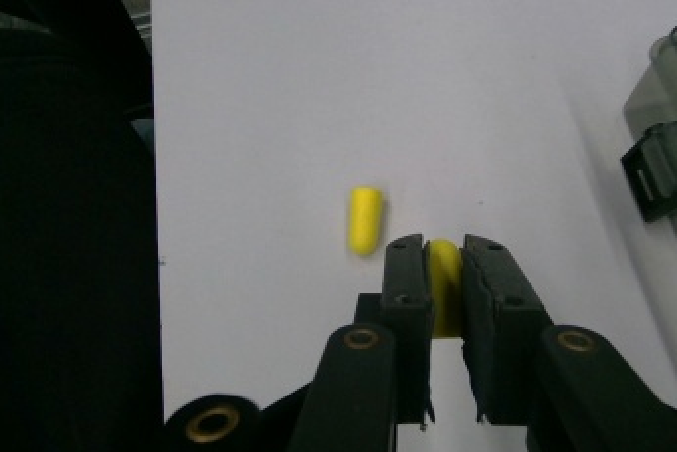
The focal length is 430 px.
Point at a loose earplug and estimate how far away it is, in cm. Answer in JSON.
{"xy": [365, 221], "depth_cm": 16.1}
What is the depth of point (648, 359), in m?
0.146
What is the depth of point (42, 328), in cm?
17.7
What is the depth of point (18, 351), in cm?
17.3
